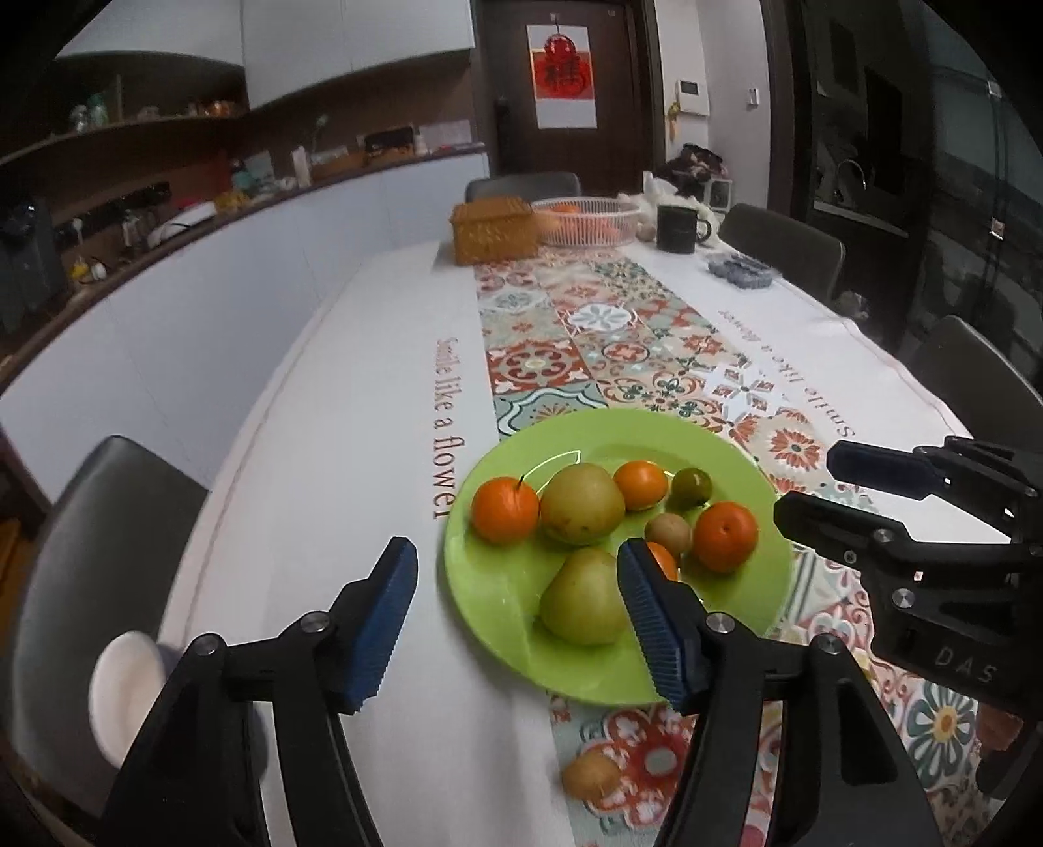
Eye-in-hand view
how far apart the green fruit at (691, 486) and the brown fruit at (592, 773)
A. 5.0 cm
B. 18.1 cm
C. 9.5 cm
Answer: B
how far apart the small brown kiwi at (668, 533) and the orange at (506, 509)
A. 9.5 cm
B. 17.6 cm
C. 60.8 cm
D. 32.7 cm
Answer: A
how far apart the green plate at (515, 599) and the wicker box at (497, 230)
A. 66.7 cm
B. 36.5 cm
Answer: A
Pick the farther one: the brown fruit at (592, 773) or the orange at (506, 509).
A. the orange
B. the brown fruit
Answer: A
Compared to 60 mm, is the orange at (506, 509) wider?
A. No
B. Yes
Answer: A
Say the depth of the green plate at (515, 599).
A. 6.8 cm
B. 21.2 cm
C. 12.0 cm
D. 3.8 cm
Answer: B
